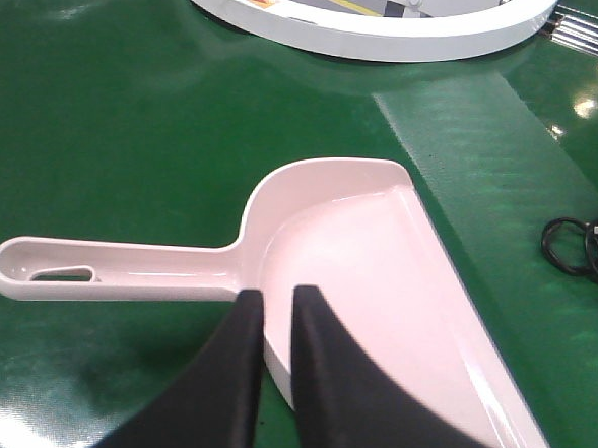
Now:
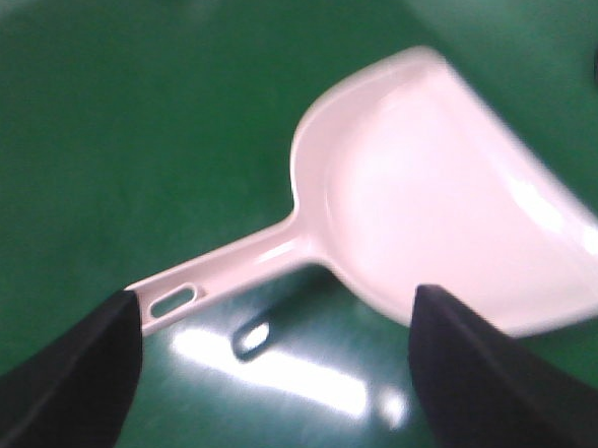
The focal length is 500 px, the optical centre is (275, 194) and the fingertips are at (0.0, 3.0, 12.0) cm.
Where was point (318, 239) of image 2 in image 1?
[244, 281]
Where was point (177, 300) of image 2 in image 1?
[68, 278]
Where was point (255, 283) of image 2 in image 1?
[164, 294]
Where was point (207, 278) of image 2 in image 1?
[116, 267]
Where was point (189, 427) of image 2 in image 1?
out of view
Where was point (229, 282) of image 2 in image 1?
[137, 282]
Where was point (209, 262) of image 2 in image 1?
[127, 251]
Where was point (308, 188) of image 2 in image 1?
[258, 226]
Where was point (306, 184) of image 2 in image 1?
[257, 222]
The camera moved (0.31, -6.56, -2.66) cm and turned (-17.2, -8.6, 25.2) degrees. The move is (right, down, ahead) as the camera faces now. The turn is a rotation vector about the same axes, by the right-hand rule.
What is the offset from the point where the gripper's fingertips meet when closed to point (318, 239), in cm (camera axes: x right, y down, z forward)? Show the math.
Same point in image 1: (244, 281)
Lens distortion: small
With the camera's turn undone = (244, 281) rotated by (17.2, 8.6, -25.2) degrees = (325, 123)
Shift in y = 123 - 239 = -116 px
Pixels from centre = 123 - 194 = -71 px
Depth = (focal length * move down - pixels from centre * move ahead) / shift = (500 * (-6.56) - (-71) * (-2.66)) / (-116) = (-3280 - 188.86) / (-116) = -3468.86 / (-116) = 29.9 cm
Right of the camera = (x - centre x) * depth / focal length = (318 - 275) * 29.9 / 500 = 2.6 cm
Down from the camera = (y - centre y) * depth / focal length = (239 - 194) * 29.9 / 500 = 2.7 cm
Offset = (right, down, depth) - fingertips = (2.6, 2.7, 29.9) - (0.0, 3.0, 12.0) = (2.6, -0.3, 17.9) cm
Between the fingers? no
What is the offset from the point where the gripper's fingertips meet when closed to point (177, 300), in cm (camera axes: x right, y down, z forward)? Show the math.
Same point in image 1: (68, 278)
Lens distortion: small
With the camera's turn undone = (68, 278) rotated by (17.2, 8.6, -25.2) degrees = (173, 190)
Shift in y = 190 - 300 = -110 px
Pixels from centre = 190 - 194 = -4 px
Depth = (focal length * move down - pixels from centre * move ahead) / shift = (500 * (-6.56) - (-4) * (-2.66)) / (-110) = (-3280 - 10.64) / (-110) = -3290.64 / (-110) = 29.9 cm
Right of the camera = (x - centre x) * depth / focal length = (177 - 275) * 29.9 / 500 = -5.9 cm
Down from the camera = (y - centre y) * depth / focal length = (300 - 194) * 29.9 / 500 = 6.3 cm
Offset = (right, down, depth) - fingertips = (-5.9, 6.3, 29.9) - (0.0, 3.0, 12.0) = (-5.9, 3.3, 17.9) cm
Between the fingers? no
